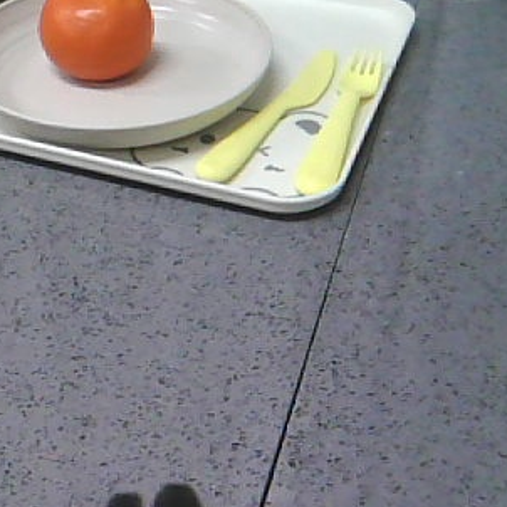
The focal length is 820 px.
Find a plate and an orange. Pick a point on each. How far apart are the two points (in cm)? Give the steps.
Plate: at (212, 51), depth ≈ 57.0 cm
Orange: at (96, 22), depth ≈ 49.8 cm
Difference across the image ≈ 7.6 cm
Depth difference = 57.0 - 49.8 = 7.2 cm
Straight-line distance = √(difference across the image² + depth difference²) = √(7.6² + 7.2²) = 10.5 cm
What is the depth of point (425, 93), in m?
0.53
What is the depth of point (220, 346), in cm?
37.8
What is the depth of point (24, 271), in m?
0.42
